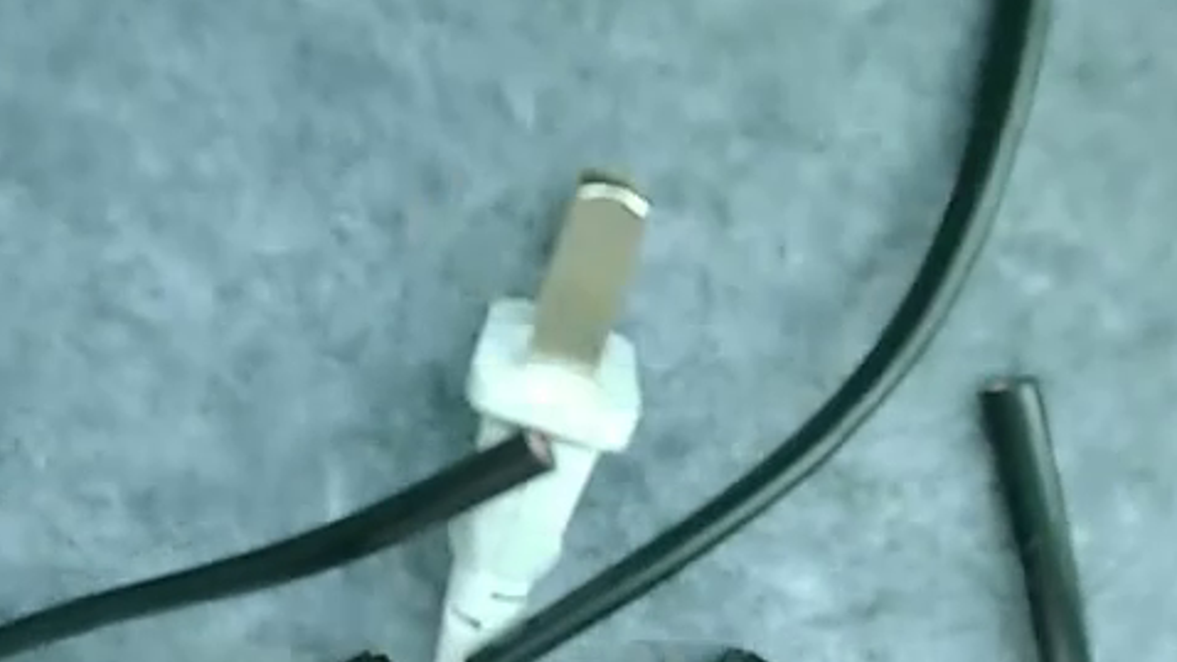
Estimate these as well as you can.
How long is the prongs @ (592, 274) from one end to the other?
18mm
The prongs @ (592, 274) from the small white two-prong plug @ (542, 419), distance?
15mm
